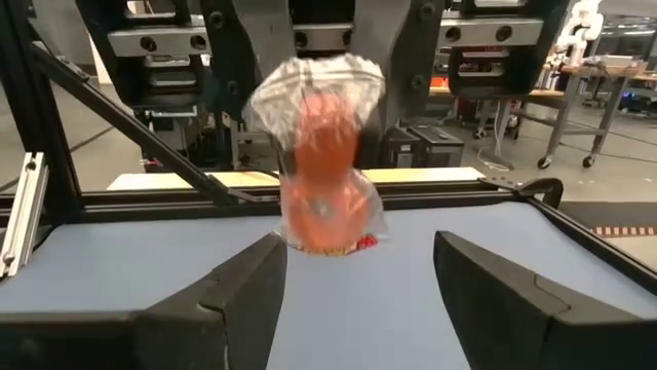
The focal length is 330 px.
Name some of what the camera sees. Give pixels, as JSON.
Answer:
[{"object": "clear-wrapped red candy", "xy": [323, 169]}]

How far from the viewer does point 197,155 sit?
8.885 ft

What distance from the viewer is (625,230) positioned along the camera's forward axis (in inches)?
85.05

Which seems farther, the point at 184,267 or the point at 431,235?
the point at 431,235

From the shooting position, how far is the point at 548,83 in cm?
317.4

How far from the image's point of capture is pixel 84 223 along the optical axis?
459 mm

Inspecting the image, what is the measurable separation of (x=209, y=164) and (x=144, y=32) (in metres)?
2.678

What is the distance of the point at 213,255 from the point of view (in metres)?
0.407

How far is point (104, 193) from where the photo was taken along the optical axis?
0.510 meters

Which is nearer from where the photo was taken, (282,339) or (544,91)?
(282,339)

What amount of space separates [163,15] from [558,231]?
1.850 feet

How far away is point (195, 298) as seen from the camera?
6.2 centimetres

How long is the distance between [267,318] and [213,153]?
2.898 meters

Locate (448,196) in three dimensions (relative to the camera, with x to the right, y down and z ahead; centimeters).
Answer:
(19.6, 1.7, 55.9)

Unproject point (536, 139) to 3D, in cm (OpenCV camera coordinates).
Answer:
(246.4, -57.0, 396.8)

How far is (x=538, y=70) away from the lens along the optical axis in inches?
5.55

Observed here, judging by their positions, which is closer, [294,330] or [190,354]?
[190,354]

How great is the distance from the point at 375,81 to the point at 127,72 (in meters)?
0.119
